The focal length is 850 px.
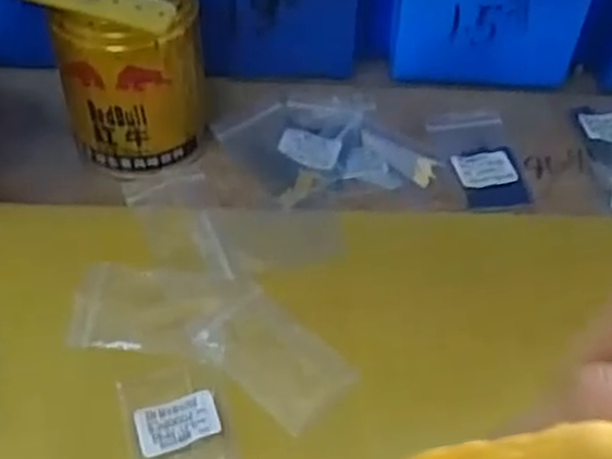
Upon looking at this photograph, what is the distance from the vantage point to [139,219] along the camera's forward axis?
379mm

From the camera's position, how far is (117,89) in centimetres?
36.7

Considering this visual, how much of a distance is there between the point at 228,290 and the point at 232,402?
2.07 inches

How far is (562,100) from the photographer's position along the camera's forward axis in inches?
18.08

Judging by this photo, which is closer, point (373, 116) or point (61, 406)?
point (61, 406)

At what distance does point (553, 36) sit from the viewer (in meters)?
0.435

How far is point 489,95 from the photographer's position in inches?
18.01

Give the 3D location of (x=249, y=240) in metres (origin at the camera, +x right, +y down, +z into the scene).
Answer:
(-0.024, 0.005, 0.372)

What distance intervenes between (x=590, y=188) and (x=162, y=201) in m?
0.206

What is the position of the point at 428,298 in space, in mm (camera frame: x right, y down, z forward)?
(53, 30, 365)

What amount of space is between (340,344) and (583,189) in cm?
15.7

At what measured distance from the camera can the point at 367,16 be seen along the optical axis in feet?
1.479

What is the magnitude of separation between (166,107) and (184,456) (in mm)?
157

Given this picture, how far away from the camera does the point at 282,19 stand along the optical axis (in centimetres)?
43.7

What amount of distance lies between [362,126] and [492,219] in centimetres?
8.3

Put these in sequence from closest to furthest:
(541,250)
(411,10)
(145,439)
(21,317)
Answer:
(145,439)
(21,317)
(541,250)
(411,10)

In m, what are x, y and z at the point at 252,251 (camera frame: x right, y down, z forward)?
(-0.023, 0.010, 0.369)

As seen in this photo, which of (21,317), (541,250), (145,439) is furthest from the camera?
(541,250)

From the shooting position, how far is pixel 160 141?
1.295 ft

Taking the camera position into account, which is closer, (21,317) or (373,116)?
(21,317)

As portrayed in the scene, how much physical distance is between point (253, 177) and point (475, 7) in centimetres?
13.9

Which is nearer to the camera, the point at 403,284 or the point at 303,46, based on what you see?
the point at 403,284

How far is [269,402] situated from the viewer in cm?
32.4
